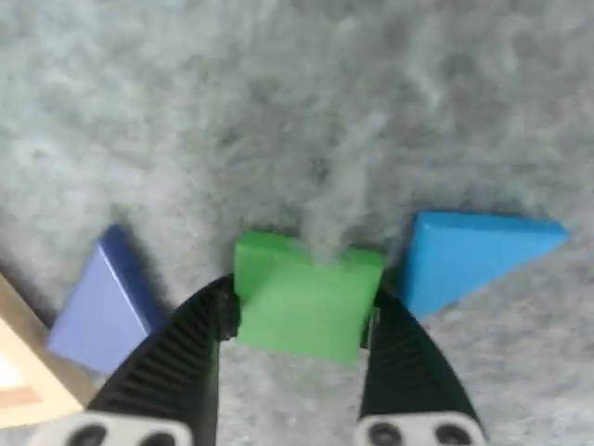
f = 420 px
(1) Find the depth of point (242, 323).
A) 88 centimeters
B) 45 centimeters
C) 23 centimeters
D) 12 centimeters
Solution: D
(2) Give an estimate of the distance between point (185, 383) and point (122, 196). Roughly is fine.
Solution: 5 centimeters.
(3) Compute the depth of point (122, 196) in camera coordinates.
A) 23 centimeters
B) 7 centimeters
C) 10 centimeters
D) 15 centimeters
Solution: C
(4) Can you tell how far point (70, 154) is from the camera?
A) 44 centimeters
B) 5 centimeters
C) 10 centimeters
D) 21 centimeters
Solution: C
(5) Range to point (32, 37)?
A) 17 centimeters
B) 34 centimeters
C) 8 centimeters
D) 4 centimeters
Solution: C
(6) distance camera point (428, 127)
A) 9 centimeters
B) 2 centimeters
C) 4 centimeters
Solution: A
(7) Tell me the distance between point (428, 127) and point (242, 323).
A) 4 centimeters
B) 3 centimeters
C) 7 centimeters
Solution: C
